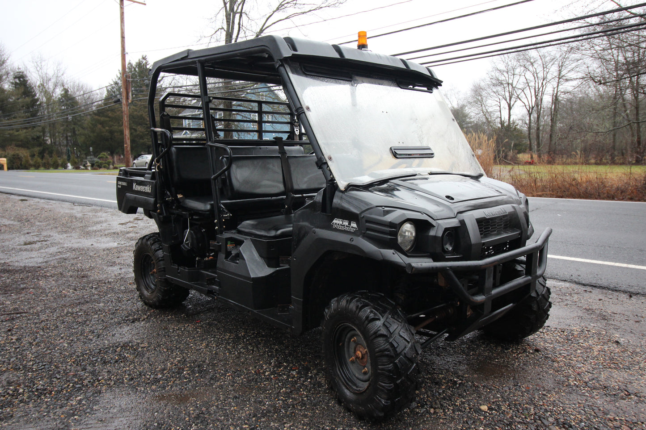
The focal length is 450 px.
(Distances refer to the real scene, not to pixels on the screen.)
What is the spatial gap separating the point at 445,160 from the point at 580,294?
2.59m

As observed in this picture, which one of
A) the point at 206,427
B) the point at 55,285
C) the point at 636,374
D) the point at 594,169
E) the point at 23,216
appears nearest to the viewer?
the point at 206,427

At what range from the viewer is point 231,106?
5.45 metres

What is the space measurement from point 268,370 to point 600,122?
68.5ft

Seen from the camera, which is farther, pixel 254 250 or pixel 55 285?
pixel 55 285

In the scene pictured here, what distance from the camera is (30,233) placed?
8.88 meters

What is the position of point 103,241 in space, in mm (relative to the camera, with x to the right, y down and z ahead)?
(-3929, 471, 8023)

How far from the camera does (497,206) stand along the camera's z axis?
110 inches

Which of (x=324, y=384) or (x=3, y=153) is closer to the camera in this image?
(x=324, y=384)

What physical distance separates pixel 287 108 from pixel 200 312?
2314mm

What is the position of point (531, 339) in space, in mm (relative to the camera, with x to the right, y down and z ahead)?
(1736, 1033, 3734)

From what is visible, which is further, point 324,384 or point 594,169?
point 594,169

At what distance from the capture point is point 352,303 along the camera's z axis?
266cm

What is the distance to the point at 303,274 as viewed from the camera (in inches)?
116

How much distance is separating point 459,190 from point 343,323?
43.3 inches

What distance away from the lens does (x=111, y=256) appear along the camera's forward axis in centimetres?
693

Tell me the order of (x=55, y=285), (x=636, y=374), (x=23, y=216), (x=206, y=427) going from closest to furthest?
(x=206, y=427)
(x=636, y=374)
(x=55, y=285)
(x=23, y=216)

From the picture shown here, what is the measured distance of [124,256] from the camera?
696 cm

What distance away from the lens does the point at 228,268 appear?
3.49 meters

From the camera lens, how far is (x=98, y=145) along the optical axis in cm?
5431

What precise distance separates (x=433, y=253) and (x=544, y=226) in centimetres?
682

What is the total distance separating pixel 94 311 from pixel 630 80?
16.5 m

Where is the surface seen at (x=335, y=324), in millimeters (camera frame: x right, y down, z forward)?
(75, 676, 2773)
